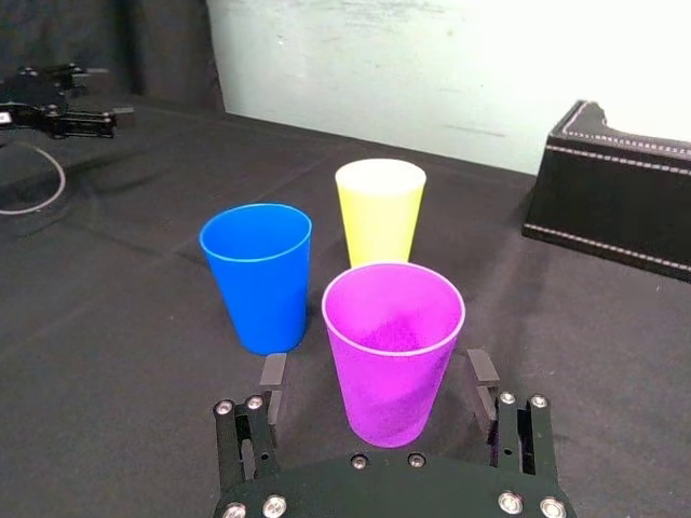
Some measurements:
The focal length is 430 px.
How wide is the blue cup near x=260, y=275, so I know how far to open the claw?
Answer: Approximately 5.2 cm.
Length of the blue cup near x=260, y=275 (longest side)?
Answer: Estimated 9.4 cm.
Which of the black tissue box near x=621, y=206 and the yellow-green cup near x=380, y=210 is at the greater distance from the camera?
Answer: I think the black tissue box.
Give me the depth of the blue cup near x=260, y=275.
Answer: 22.3 cm, roughly.
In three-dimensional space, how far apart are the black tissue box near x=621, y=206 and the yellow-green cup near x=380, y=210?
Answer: Best guess: 19.7 cm.
